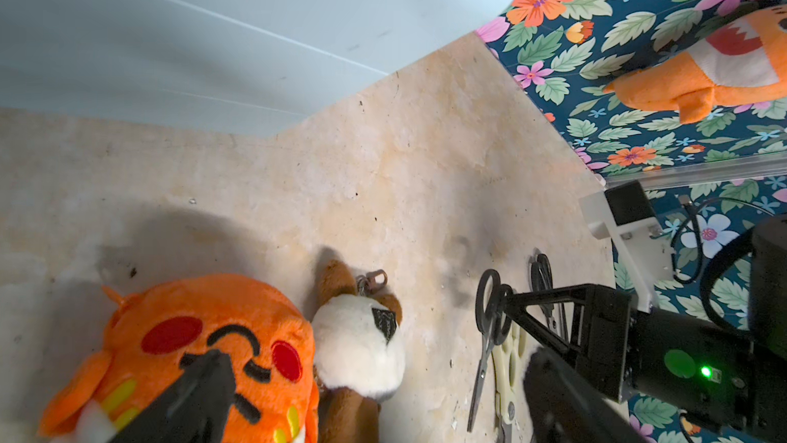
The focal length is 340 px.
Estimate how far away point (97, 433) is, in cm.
11.0
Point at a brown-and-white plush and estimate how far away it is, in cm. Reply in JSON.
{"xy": [358, 361], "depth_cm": 18.9}
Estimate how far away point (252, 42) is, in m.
0.101
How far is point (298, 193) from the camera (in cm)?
22.2
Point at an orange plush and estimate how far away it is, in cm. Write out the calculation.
Location: (783, 47)
Endpoints: (717, 29), (747, 103)
Span in pixels = sqrt((747 - 717)**2 + (103 - 29)**2) = 80 px
True span ~ 8.9 cm
Distance = focal length * true span / span in pixels = 340 * 8.9 / 80 = 37.8 cm
